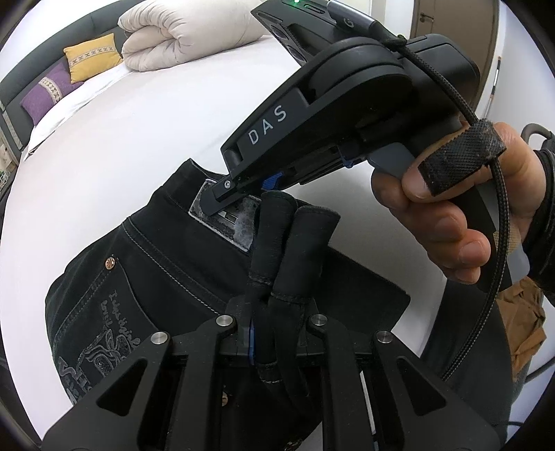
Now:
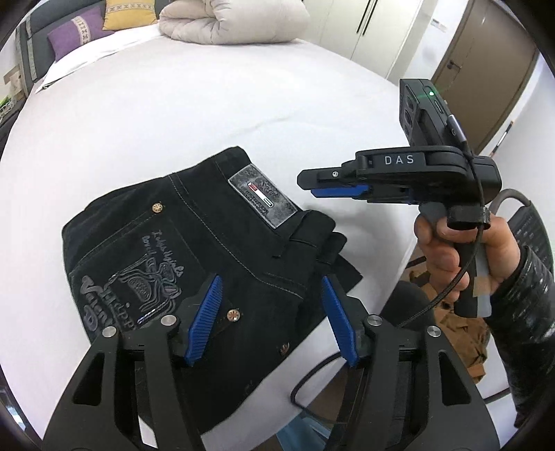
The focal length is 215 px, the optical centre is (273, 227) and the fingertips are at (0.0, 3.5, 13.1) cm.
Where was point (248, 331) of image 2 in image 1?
[234, 423]
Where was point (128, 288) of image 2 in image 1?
[95, 368]
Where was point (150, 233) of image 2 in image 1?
[107, 297]
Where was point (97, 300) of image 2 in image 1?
[73, 383]
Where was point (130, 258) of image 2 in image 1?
[92, 332]
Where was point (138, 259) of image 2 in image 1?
[98, 333]
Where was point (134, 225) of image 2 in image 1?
[92, 290]
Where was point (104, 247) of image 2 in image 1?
[70, 322]
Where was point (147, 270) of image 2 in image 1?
[107, 346]
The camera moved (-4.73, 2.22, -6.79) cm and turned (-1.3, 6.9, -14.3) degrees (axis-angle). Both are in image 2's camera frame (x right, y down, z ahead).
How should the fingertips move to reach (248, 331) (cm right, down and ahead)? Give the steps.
In image 1: (234, 423)
Lens distortion: too large to triangulate
Depth by eye ~ 14.6 cm
Right of the camera ~ -1.8 cm
Down from the camera ~ 7.8 cm
From the fingertips = (right, down, depth) - fingertips = (-1.8, 7.8, 14.6) - (0.0, 3.5, 13.1) = (-1.8, 4.3, 1.5) cm
Is that point where the fingertips would close? no
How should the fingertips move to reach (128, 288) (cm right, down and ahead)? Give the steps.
In image 1: (95, 368)
Lens distortion: too large to triangulate
Depth by eye ~ 13.8 cm
Right of the camera ~ -11.6 cm
Down from the camera ~ 4.9 cm
From the fingertips = (right, down, depth) - fingertips = (-11.6, 4.9, 13.8) - (0.0, 3.5, 13.1) = (-11.6, 1.4, 0.7) cm
Is that point where the fingertips would close? no
